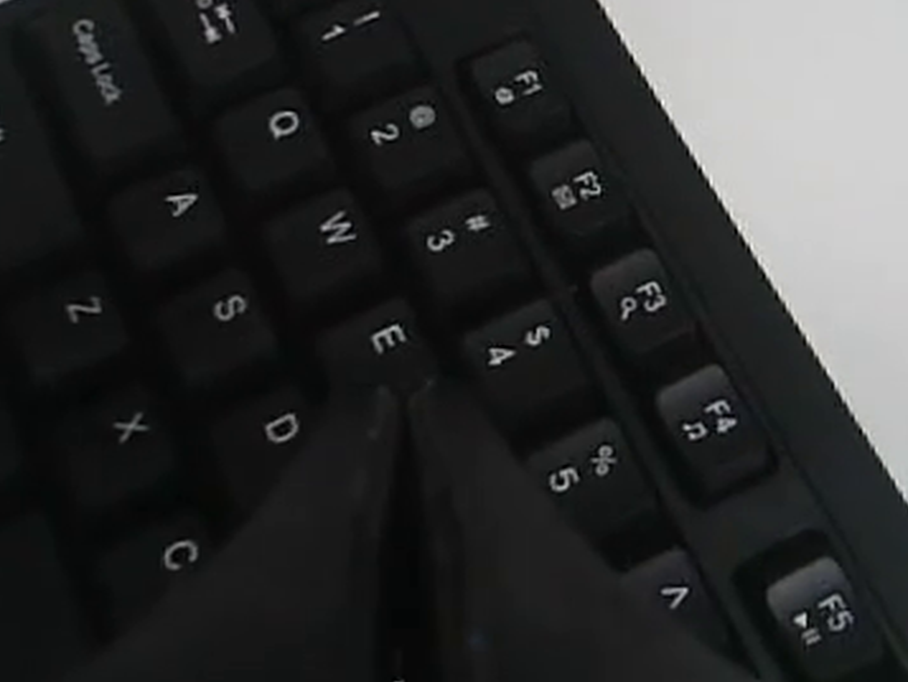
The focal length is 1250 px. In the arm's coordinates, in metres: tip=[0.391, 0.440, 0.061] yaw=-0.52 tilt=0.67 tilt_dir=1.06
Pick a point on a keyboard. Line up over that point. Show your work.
Keyboard: at (62, 260)
Where the gripper would land: (388, 561)
Error right in the image ≈ -0.050 m
Error up in the image ≈ 0.043 m
Image right, in the arm's axes = (cos(yaw), sin(yaw)) = (cos(-0.52), sin(-0.52)) = (0.868, -0.497)
Image up, in the arm's axes = (-sin(yaw), cos(yaw)) = (0.497, 0.868)
Move = error right × image right + error up × image up = -0.050 × (0.868, -0.497) + 0.043 × (0.497, 0.868) = (-0.022, 0.062) m
New position = tip + move = (0.391, 0.440) + (-0.022, 0.062) = (0.369, 0.502) m
Distance to move = √((-0.022)² + 0.062²) = 0.066 m
Lined up before moving (within 0.02 m)? 0.066 ≥ 0.02, so no
